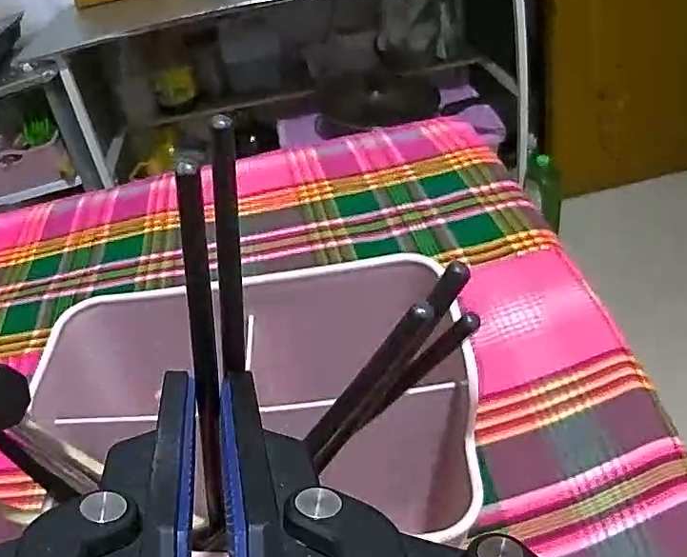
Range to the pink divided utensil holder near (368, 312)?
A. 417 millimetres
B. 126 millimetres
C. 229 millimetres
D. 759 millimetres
C. 229 millimetres
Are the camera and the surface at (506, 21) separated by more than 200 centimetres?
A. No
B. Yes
A. No
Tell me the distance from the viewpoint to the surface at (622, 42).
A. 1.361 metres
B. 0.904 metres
A. 1.361 metres
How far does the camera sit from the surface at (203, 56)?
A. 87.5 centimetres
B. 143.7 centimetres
B. 143.7 centimetres
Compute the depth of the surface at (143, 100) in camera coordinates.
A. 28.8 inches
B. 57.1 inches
B. 57.1 inches
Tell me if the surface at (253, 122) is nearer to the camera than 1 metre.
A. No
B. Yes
A. No
